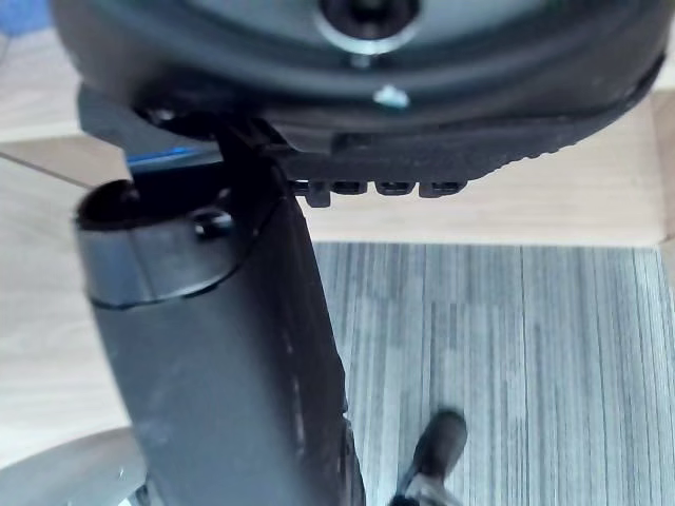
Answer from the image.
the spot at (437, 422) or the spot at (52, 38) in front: The spot at (52, 38).
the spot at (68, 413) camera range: 490mm.
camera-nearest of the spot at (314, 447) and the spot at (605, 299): The spot at (314, 447).
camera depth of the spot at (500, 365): 589mm.
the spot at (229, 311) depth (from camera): 49mm.
